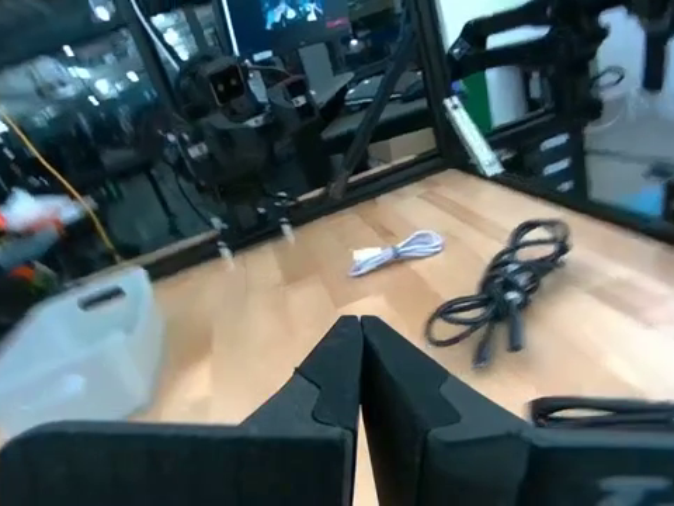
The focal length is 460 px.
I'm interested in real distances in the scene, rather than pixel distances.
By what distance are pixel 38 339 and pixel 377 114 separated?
21.80 inches

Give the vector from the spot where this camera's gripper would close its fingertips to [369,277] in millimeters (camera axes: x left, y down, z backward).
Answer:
(-33, 9, -438)

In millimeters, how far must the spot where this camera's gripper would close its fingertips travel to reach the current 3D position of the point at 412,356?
29

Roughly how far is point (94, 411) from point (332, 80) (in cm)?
102.2

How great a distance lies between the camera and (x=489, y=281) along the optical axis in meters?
0.410

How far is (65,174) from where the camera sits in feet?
8.413

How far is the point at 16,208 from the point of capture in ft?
5.604

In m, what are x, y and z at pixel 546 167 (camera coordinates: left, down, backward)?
(-0.354, -0.144, -0.785)

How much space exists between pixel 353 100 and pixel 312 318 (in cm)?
75.8

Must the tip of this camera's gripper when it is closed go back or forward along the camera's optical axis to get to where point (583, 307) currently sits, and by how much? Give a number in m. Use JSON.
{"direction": "forward", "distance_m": 0.280}

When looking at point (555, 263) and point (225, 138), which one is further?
point (225, 138)

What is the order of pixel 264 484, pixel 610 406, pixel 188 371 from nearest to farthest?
1. pixel 264 484
2. pixel 610 406
3. pixel 188 371

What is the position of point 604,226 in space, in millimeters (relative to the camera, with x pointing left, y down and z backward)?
(-282, -27, -490)

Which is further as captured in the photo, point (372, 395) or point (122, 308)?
point (122, 308)

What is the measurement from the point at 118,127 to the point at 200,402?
8.677 feet

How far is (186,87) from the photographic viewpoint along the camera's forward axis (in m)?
0.584

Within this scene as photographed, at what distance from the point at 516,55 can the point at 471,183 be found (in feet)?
0.896

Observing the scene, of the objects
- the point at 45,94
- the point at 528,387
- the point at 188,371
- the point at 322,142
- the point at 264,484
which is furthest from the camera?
the point at 45,94

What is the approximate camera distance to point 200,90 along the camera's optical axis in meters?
0.570

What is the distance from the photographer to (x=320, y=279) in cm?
58.3

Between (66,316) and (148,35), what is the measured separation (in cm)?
78.8

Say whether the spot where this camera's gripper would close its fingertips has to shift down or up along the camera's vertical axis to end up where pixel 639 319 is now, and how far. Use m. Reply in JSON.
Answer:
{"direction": "down", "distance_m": 0.031}

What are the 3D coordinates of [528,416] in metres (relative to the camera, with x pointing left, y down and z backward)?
(-0.126, 0.108, -0.302)

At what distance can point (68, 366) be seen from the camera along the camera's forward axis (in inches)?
15.21

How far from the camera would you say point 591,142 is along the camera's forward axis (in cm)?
80.8

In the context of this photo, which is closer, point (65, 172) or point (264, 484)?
point (264, 484)

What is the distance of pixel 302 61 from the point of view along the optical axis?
1.124 metres
